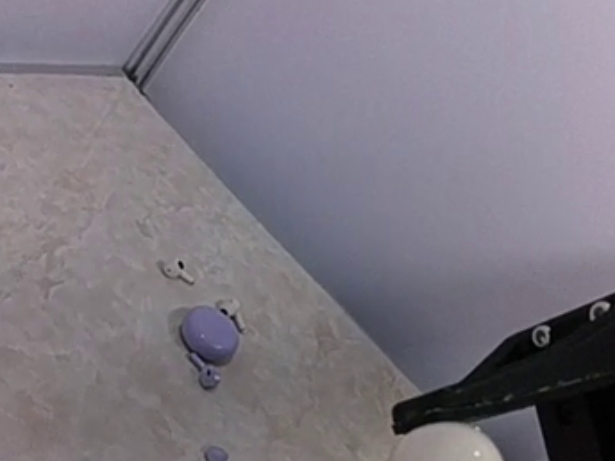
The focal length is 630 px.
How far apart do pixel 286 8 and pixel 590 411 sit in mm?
687

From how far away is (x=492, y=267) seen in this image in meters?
0.691

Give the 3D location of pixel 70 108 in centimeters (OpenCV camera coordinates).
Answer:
(-25.2, -13.2, 63.3)

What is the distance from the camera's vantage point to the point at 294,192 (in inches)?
30.85

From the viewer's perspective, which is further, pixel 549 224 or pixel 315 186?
pixel 315 186

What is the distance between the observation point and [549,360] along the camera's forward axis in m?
0.118

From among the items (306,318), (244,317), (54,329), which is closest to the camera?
(54,329)

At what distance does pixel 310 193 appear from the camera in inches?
30.51

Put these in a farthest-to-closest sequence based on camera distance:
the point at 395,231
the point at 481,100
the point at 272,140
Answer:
the point at 272,140
the point at 395,231
the point at 481,100

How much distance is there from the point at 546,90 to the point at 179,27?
0.477 m

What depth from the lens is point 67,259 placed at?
0.469 m

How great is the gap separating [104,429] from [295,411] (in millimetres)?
181

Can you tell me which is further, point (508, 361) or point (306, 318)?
point (306, 318)

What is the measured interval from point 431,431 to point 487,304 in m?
0.629

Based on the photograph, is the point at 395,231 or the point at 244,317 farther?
the point at 395,231

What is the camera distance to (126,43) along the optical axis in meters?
0.797

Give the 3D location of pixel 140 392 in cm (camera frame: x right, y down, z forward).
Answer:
(-11.7, 10.9, 41.8)

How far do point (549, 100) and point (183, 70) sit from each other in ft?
1.551

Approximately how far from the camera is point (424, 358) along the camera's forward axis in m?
0.742

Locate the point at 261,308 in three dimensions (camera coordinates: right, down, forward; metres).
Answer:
(-0.043, 0.073, 0.592)

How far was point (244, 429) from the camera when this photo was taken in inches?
17.91

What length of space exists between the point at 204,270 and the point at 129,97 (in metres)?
0.281

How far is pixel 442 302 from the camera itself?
724mm
